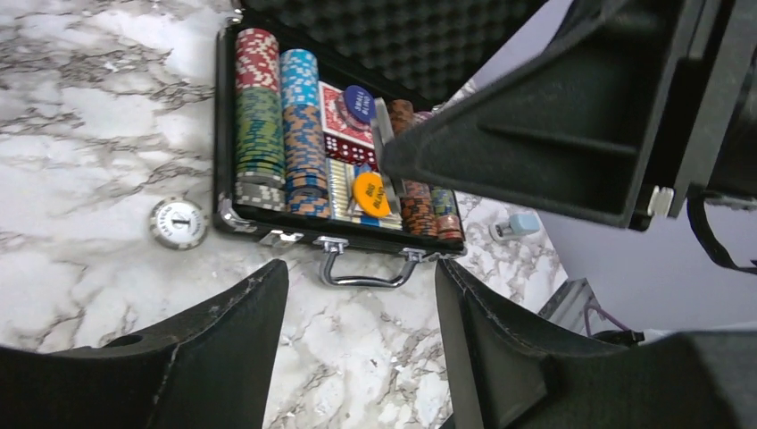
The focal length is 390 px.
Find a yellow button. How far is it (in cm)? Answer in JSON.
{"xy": [369, 194], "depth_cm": 38.2}
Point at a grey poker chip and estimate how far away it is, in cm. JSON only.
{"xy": [179, 221], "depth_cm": 28.2}
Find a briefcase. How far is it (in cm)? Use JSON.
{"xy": [324, 60], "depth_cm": 41.1}
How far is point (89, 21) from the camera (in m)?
0.298
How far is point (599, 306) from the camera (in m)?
0.764
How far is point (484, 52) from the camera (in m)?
0.488
